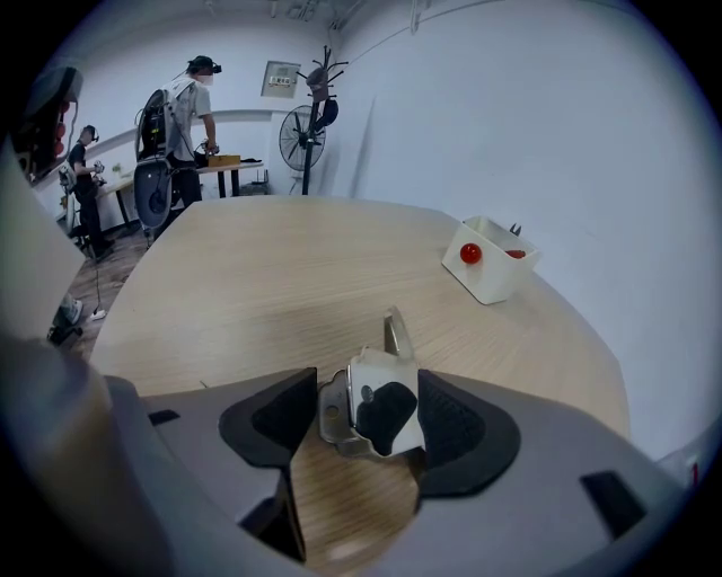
> depth from camera for pixel (210, 232)
It's about 9.5 in away.
> depth of pixel (265, 179) relative to pixel (492, 247), how much more
It's 77.7 in farther away.
> From where the camera sits, does pixel (337, 162) lie nearer than pixel (339, 321)? True or false?
false
> Does pixel (320, 317) fall at a range of less than 3.4 in from the camera? True or false?
false
> what depth is pixel (309, 147) at
About 44.3 in from the camera.
